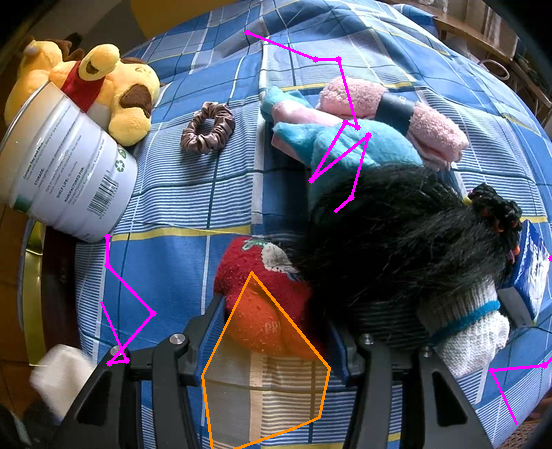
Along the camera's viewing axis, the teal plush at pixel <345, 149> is 7.4 centimeters out.
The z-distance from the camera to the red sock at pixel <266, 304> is 9.6 centimeters.
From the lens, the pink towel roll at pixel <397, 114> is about 11.4 centimeters away.
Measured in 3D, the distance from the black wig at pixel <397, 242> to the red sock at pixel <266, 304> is 6.3 centimeters.
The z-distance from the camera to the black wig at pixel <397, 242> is 7.0 centimeters.
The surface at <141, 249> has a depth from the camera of 16.6 centimeters.
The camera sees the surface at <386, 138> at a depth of 7.4 centimeters.
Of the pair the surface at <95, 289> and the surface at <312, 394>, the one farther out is the surface at <95, 289>.
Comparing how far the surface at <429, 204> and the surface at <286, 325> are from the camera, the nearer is the surface at <429, 204>.
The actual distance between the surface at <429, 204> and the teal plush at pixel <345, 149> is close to 4.0 centimeters.
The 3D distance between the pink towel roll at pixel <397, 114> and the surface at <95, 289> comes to 32.4 centimeters.
